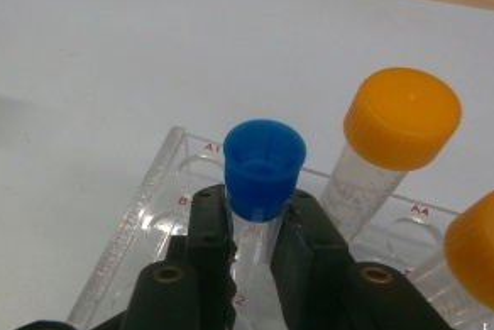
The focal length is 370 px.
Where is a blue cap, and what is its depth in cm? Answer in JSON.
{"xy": [266, 151], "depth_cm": 6.5}
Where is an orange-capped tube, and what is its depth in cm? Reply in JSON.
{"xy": [403, 117], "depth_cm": 7.3}
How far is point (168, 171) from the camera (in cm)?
12.7
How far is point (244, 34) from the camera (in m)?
0.272
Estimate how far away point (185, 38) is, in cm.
27.0
